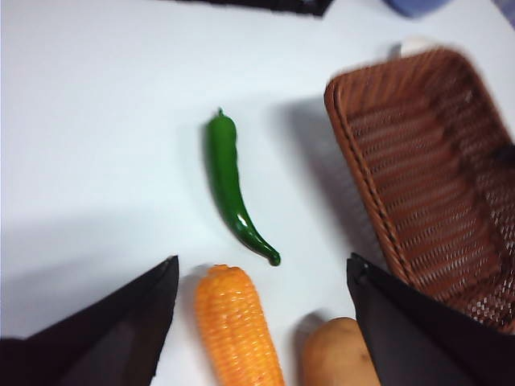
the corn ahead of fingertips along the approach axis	4 in
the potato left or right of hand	Right
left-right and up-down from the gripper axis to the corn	Left by 1 in, down by 4 in
